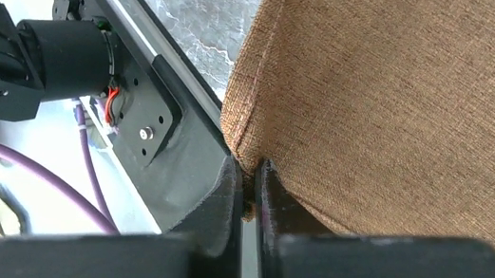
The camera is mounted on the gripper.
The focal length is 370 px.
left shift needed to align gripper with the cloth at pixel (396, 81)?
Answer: No.
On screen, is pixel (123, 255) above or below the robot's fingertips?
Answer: Pixel (123, 255) appears below the robot's fingertips in the image.
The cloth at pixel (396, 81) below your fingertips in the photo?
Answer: No.
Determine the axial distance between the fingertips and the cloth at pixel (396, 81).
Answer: I'd say 28 mm.
